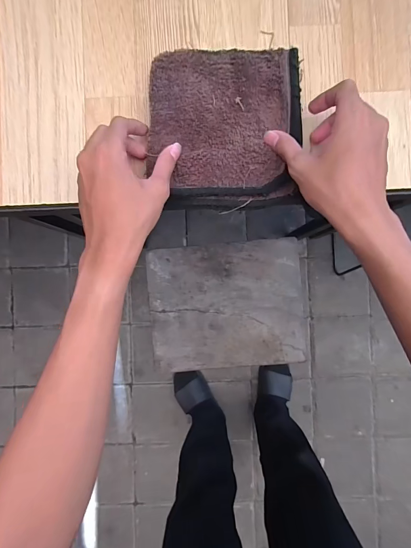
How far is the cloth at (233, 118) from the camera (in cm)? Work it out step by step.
Opposite edges: (224, 50), (224, 208)
True size: about 16.4 cm
Size in the image = 208 - 50 = 158 px
Focal length: about 310 px
Depth = focal length * true size / size in the image = 310 * 16.4 / 158 = 32.2 cm
